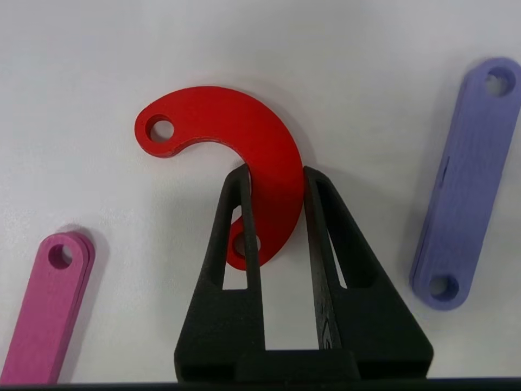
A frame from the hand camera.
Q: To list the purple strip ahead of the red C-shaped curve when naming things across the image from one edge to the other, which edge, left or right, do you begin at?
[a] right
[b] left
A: a
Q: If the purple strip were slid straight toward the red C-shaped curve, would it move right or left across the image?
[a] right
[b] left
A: b
